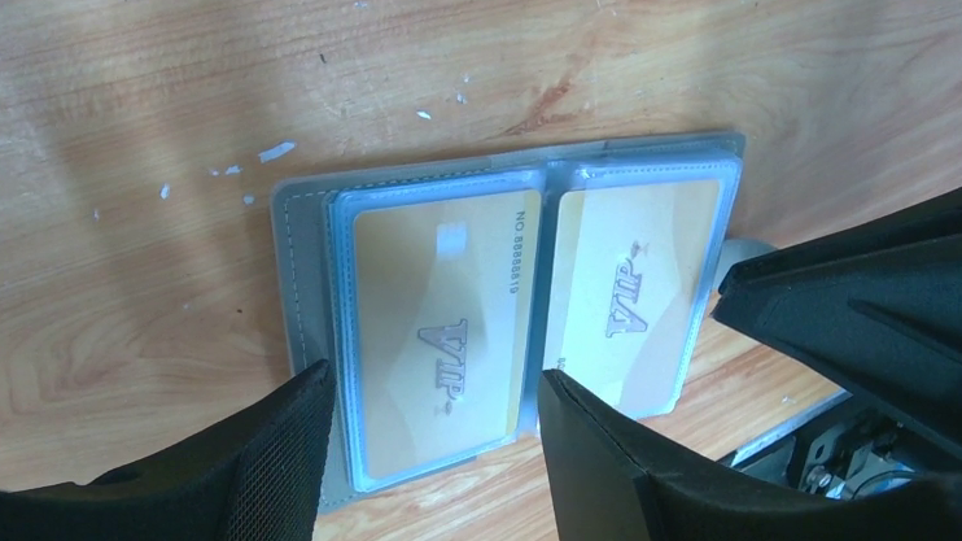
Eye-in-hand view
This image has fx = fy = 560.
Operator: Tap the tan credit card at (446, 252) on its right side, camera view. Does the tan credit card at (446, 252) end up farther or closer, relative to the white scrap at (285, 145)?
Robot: Closer.
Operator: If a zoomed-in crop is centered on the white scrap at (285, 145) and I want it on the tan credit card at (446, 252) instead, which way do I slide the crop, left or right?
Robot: Right.
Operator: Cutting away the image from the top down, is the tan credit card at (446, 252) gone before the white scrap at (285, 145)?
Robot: No.
